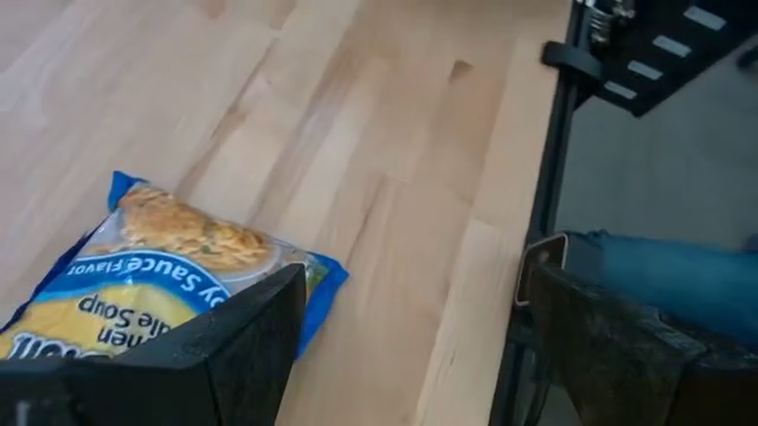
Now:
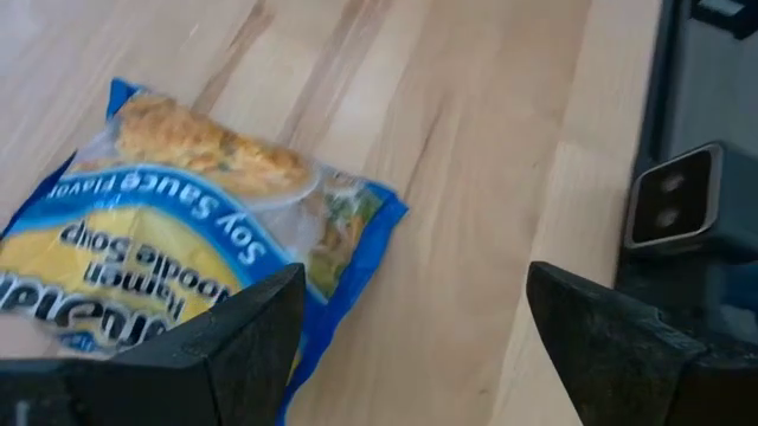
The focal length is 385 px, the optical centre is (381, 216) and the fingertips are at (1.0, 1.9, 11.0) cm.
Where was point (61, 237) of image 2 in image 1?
[79, 307]
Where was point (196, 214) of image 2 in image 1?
[184, 288]
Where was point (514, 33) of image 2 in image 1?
[439, 130]
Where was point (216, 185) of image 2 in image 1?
[199, 265]
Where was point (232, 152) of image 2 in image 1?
[212, 237]
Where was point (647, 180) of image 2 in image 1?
[529, 253]
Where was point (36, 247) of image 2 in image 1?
[58, 314]
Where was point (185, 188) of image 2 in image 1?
[176, 268]
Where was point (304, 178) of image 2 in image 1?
[267, 256]
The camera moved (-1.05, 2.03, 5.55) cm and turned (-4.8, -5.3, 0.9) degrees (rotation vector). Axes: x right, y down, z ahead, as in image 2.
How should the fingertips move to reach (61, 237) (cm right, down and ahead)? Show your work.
Same point in image 1: (79, 307)
Lens distortion: small
Without the rotation = (79, 307) rotated by (4.8, 5.3, -0.9) degrees = (138, 273)
Shift in x = 138 − 61 = 77 px
Pixels from centre = 138 − 381 = -243 px
Depth = (focal length × move right − pixels from centre × move ahead) / shift = (385 × (-1.05) − (-243) × 5.55) / 77 = (-404.25 − (-1348.65)) / 77 = 944.4 / 77 = 12.3 cm
Right of the camera ≈ -10.4 cm
Down from the camera ≈ 0.7 cm
Offset = (right, down, depth) − fingertips = (-10.4, 0.7, 12.3) − (1.0, 1.9, 11.0) = (-11.4, -1.2, 1.3) cm
Between the fingers? no
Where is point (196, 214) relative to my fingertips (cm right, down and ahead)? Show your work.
Same point in image 1: (184, 288)
Lens distortion: small
Without the rotation = (184, 288) rotated by (4.8, 5.3, -0.9) degrees = (230, 255)
Shift in y = 255 − 214 = 41 px
Pixels from centre = 255 − 216 = 39 px
Depth = (focal length × move down − pixels from centre × move ahead) / shift = (385 × 2.03 − 39 × 5.55) / 41 = (781.55 − 216.45) / 41 = 565.1 / 41 = 13.8 cm
Right of the camera = (x − centre x) × depth / focal length = (196 − 381) × 13.8 / 385 = -6.6 cm
Down from the camera = (y − centre y) × depth / focal length = (214 − 216) × 13.8 / 385 = -0.1 cm
Offset = (right, down, depth) − fingertips = (-6.6, -0.1, 13.8) − (1.0, 1.9, 11.0) = (-7.6, -2.0, 2.8) cm
Between the fingers? no
